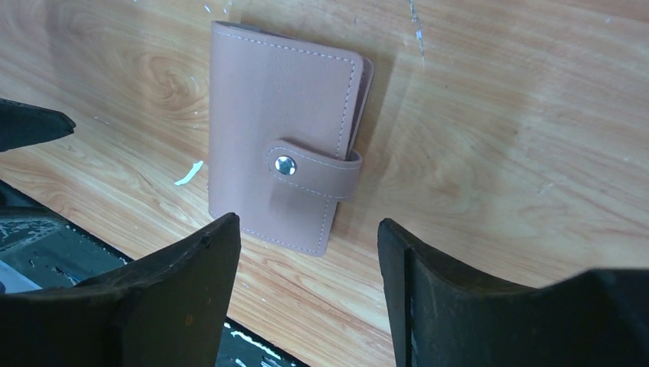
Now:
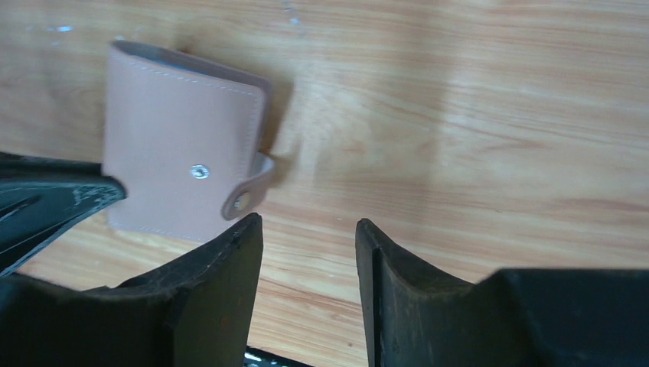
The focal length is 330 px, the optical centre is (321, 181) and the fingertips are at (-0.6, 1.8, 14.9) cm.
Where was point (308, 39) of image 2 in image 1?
[425, 58]
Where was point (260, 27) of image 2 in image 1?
[375, 32]
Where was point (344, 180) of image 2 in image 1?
[426, 220]
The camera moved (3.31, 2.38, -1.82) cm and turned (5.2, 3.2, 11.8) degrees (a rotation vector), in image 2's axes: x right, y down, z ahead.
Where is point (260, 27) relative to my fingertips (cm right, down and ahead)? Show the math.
In image 1: (375, 32)
Lens distortion: small
With the camera's turn undone = (375, 32) rotated by (-5.2, -3.2, -11.8) degrees = (328, 62)
Disparity in x = 328 − 260 = 68 px
Pixels from centre = 328 − 321 = 7 px
Depth = (focal length × move right − pixels from centre × move ahead) / disparity = (330 × 3.31 − 7 × (-1.82)) / 68 = (1092.3 − (-12.74)) / 68 = 1105.04 / 68 = 16.3 cm
Right of the camera = (x − centre x) × depth / focal length = (260 − 321) × 16.3 / 330 = -3.0 cm
Down from the camera = (y − centre y) × depth / focal length = (27 − 181) × 16.3 / 330 = -7.6 cm
Offset = (right, down, depth) − fingertips = (-3.0, -7.6, 16.3) − (-0.6, 1.8, 14.9) = (-2.4, -9.4, 1.4) cm
Would the fingertips close on that exact spot? no
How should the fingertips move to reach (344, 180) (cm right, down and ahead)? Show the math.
In image 1: (426, 220)
Lens distortion: small
With the camera's turn undone = (426, 220) rotated by (-5.2, -3.2, -11.8) degrees = (416, 229)
Disparity in x = 416 − 344 = 72 px
Pixels from centre = 416 − 321 = 95 px
Depth = (focal length × move right − pixels from centre × move ahead) / disparity = (330 × 3.31 − 95 × (-1.82)) / 72 = (1092.3 − (-172.9)) / 72 = 1265.2 / 72 = 17.6 cm
Right of the camera = (x − centre x) × depth / focal length = (344 − 321) × 17.6 / 330 = 1.2 cm
Down from the camera = (y − centre y) × depth / focal length = (180 − 181) × 17.6 / 330 = -0.1 cm
Offset = (right, down, depth) − fingertips = (1.2, -0.1, 17.6) − (-0.6, 1.8, 14.9) = (1.8, -1.9, 2.7) cm
Would the fingertips close on that exact spot? no
